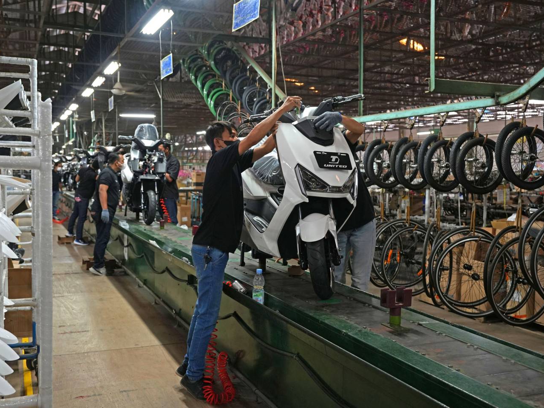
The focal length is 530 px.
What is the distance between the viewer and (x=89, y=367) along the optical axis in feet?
12.9

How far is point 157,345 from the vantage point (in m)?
4.47

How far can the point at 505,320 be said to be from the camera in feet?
15.4

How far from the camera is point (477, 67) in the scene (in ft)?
35.7

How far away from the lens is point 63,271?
7605 mm

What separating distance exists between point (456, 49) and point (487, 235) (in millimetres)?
5282

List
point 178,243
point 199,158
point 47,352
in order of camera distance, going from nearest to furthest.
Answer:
point 47,352 → point 178,243 → point 199,158

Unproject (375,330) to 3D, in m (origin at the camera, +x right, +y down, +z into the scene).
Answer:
(0.50, 0.61, 2.55)

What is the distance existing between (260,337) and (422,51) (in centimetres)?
778

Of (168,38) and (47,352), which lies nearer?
(47,352)

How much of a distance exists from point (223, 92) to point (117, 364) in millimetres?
6964

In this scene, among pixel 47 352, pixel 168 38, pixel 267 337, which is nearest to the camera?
pixel 47 352

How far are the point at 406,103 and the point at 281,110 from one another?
14211 millimetres

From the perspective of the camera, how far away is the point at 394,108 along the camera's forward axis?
17.5m

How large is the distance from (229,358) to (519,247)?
101 inches

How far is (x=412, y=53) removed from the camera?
967 cm

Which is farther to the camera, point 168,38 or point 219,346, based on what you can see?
point 168,38

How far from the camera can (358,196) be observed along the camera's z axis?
159 inches

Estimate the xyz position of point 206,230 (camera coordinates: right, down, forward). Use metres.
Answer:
(-0.40, 0.16, 3.27)

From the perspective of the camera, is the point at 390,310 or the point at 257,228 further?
the point at 257,228

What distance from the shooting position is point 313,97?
14007 millimetres

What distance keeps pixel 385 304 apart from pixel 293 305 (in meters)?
0.56

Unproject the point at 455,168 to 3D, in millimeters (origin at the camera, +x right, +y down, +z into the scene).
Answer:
(1609, -307, 4634)
